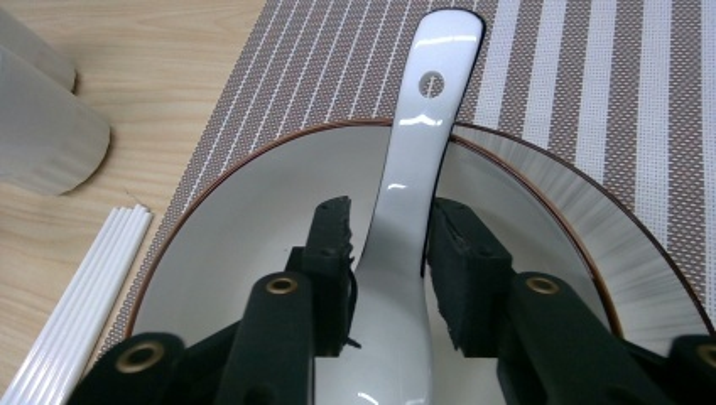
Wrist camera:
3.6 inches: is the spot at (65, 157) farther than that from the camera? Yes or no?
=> yes
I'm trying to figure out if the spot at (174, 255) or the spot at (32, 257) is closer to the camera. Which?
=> spot at (174, 255)
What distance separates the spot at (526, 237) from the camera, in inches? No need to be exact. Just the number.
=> 4
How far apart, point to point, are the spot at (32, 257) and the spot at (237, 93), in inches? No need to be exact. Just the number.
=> 6
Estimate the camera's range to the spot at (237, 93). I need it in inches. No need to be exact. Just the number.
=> 9
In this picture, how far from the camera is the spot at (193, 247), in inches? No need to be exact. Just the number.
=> 4
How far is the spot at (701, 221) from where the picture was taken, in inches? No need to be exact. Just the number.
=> 5
